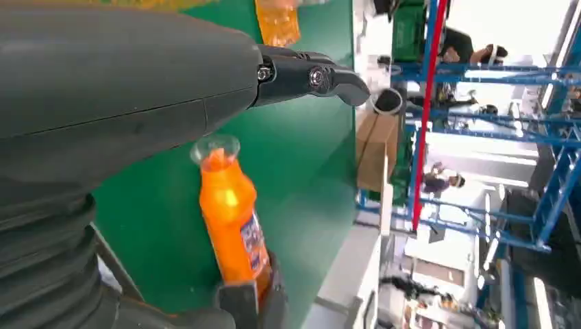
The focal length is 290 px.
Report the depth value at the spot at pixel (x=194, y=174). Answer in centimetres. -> 37.9
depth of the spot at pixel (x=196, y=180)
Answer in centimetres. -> 38.5
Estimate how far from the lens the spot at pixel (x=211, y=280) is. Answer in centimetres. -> 43.4
